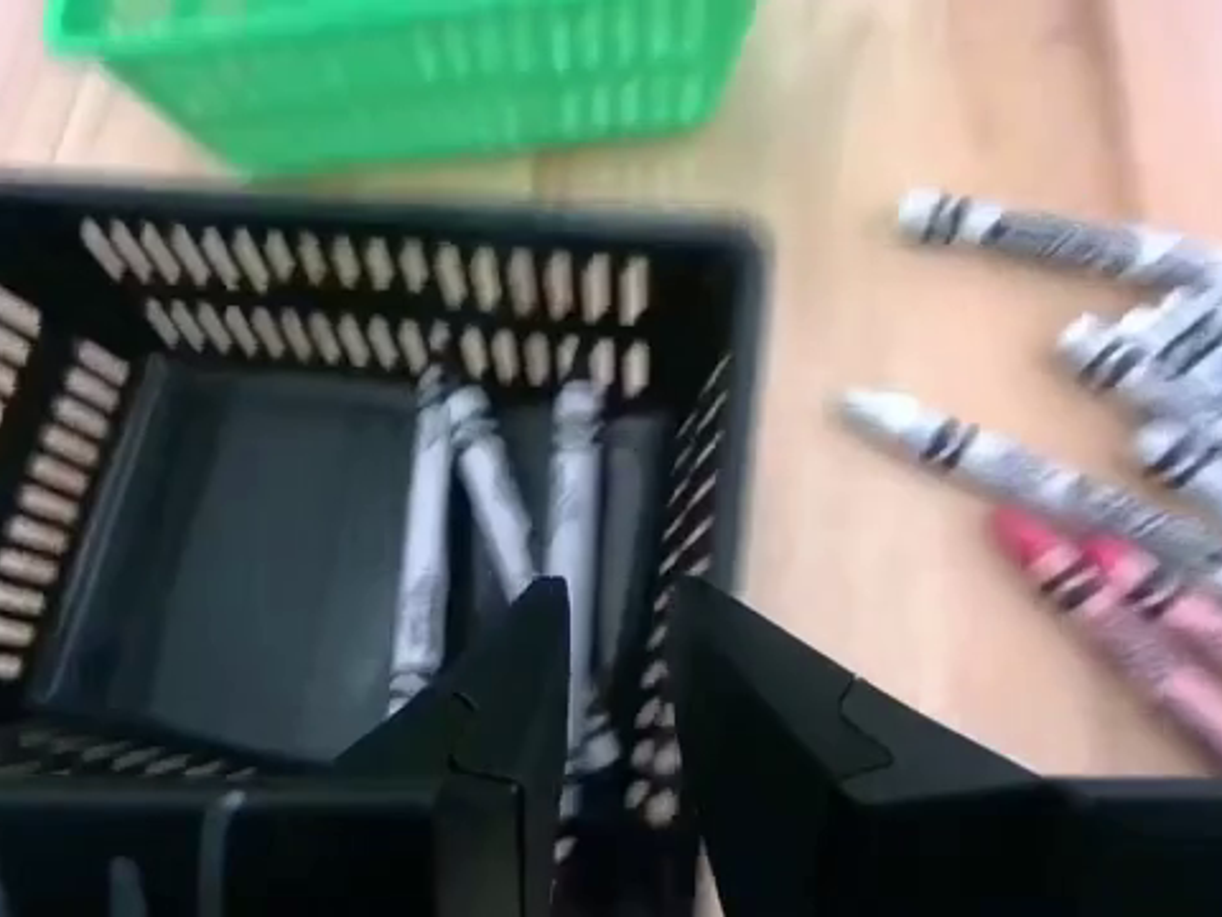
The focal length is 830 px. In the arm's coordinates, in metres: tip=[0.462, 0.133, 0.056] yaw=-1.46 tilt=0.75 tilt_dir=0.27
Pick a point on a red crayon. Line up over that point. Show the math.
Red crayon: at (1177, 686)
Going straight down, the gripper lands at: (649, 664)
Offset right in the image ≈ 0.091 m
Offset up in the image ≈ -0.007 m
Image right, in the arm's axes = (cos(yaw), sin(yaw)) = (cos(-1.46), sin(-1.46)) = (0.111, -0.994)
Image up, in the arm's axes = (-sin(yaw), cos(yaw)) = (0.994, 0.111)
Move = offset right * image right + offset up * image up = 0.091 * (0.111, -0.994) + (-0.007) * (0.994, 0.111) = (0.003, -0.091) m
Goal = tip + move = (0.462, 0.133) + (0.003, -0.091) = (0.465, 0.042) m
Length of the move = sqrt(0.003^2 + (-0.091)^2) = 0.091 m
Lined up to begin with (within 0.02 m)? 0.091 >= 0.02, so no
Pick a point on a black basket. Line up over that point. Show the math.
Black basket: at (120, 469)
Going straight down, the gripper lands at: (649, 664)
Offset right in the image ≈ -0.119 m
Offset up in the image ≈ 0.045 m
Image right, in the arm's axes = (cos(yaw), sin(yaw)) = (cos(-1.46), sin(-1.46)) = (0.111, -0.994)
Image up, in the arm's axes = (-sin(yaw), cos(yaw)) = (0.994, 0.111)
Move = offset right * image right + offset up * image up = -0.119 * (0.111, -0.994) + 0.045 * (0.994, 0.111) = (0.032, 0.123) m
Goal = tip + move = (0.462, 0.133) + (0.032, 0.123) = (0.494, 0.256) m
Length of the move = sqrt(0.032^2 + 0.123^2) = 0.127 m
Lined up to begin with (within 0.02 m)? 0.127 >= 0.02, so no
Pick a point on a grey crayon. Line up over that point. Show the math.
Grey crayon: at (426, 564)
Going straight down, the gripper lands at: (649, 664)
Offset right in the image ≈ -0.040 m
Offset up in the image ≈ 0.017 m
Image right, in the arm's axes = (cos(yaw), sin(yaw)) = (cos(-1.46), sin(-1.46)) = (0.111, -0.994)
Image up, in the arm's axes = (-sin(yaw), cos(yaw)) = (0.994, 0.111)
Move = offset right * image right + offset up * image up = -0.040 * (0.111, -0.994) + 0.017 * (0.994, 0.111) = (0.012, 0.042) m
Goal = tip + move = (0.462, 0.133) + (0.012, 0.042) = (0.474, 0.175) m
Length of the move = sqrt(0.012^2 + 0.042^2) = 0.044 m
Lined up to begin with (within 0.02 m)? 0.044 >= 0.02, so no
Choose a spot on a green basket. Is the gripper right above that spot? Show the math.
Green basket: at (311, 85)
Going straight down, the gripper lands at: (649, 664)
Offset right in the image ≈ -0.065 m
Offset up in the image ≈ 0.117 m
Image right, in the arm's axes = (cos(yaw), sin(yaw)) = (cos(-1.46), sin(-1.46)) = (0.111, -0.994)
Image up, in the arm's axes = (-sin(yaw), cos(yaw)) = (0.994, 0.111)
Move = offset right * image right + offset up * image up = -0.065 * (0.111, -0.994) + 0.117 * (0.994, 0.111) = (0.109, 0.078) m
Goal = tip + move = (0.462, 0.133) + (0.109, 0.078) = (0.571, 0.211) m
Length of the move = sqrt(0.109^2 + 0.078^2) = 0.134 m
Lined up (within 0.02 m)? 0.134 >= 0.02, so no
